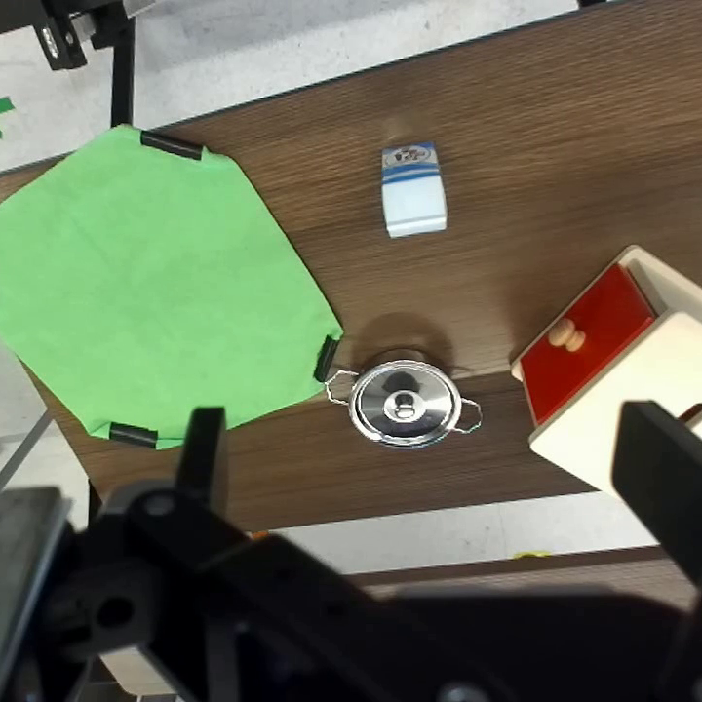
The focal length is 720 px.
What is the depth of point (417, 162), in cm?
50.6
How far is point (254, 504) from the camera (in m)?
0.796
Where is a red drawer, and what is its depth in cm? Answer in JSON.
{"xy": [591, 341], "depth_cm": 54.4}
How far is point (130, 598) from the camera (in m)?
0.113
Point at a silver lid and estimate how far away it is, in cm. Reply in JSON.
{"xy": [407, 403], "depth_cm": 66.6}
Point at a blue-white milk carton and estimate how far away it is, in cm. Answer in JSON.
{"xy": [412, 189], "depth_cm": 48.6}
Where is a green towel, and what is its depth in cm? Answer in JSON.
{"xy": [153, 292], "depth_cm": 64.3}
